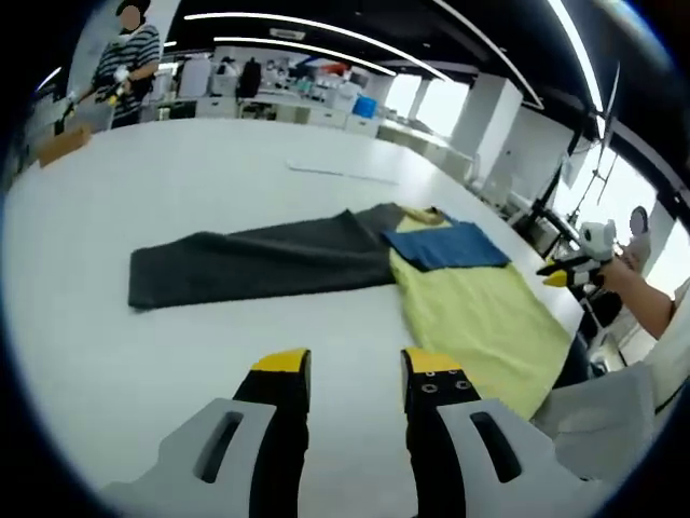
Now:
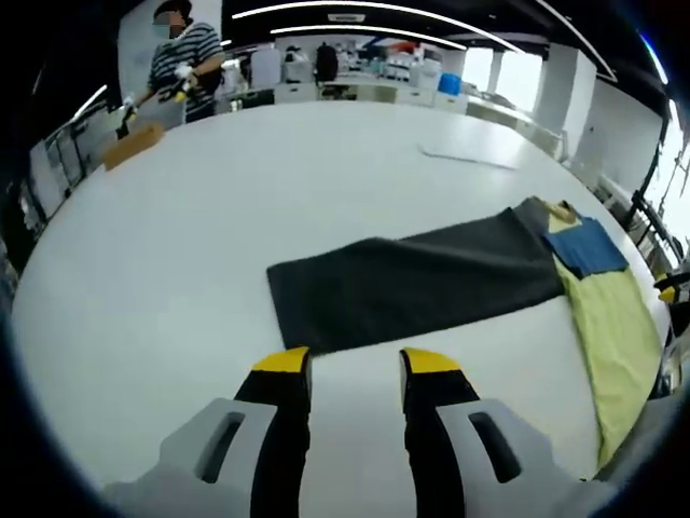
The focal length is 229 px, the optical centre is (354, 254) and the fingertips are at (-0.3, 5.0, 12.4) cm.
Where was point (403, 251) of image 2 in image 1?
[227, 242]
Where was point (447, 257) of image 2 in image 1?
[264, 248]
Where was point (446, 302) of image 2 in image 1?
[251, 282]
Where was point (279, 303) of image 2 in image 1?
[133, 282]
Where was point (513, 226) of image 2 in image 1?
[348, 225]
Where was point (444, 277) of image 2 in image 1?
[257, 263]
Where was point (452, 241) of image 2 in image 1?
[277, 236]
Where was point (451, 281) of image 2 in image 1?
[262, 266]
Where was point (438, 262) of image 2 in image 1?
[254, 251]
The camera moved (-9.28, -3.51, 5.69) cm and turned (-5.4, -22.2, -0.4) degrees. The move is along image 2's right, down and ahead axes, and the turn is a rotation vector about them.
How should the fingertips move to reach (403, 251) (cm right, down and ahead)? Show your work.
Same point in image 1: (227, 242)
Lens distortion: too large to triangulate
Depth ~ 20.5 cm
Right of the camera = (x - centre x) * depth / focal length = (403 - 354) * 20.5 / 229 = 4.4 cm
Down from the camera = (y - centre y) * depth / focal length = (251 - 254) * 20.5 / 229 = -0.3 cm
From the fingertips = (right, down, depth) - fingertips = (4.4, -0.3, 20.5) - (-0.3, 5.0, 12.4) = (4.7, -5.3, 8.1) cm
Would closing now pinch that exact spot? no
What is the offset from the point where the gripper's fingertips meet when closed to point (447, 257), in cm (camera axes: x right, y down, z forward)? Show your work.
Same point in image 1: (264, 248)
Lens distortion: too large to triangulate
Depth ~ 20.6 cm
Right of the camera ~ 8.9 cm
Down from the camera ~ 0.3 cm
From the fingertips = (right, down, depth) - fingertips = (8.9, 0.3, 20.6) - (-0.3, 5.0, 12.4) = (9.2, -4.7, 8.2) cm
Would closing now pinch that exact spot? no
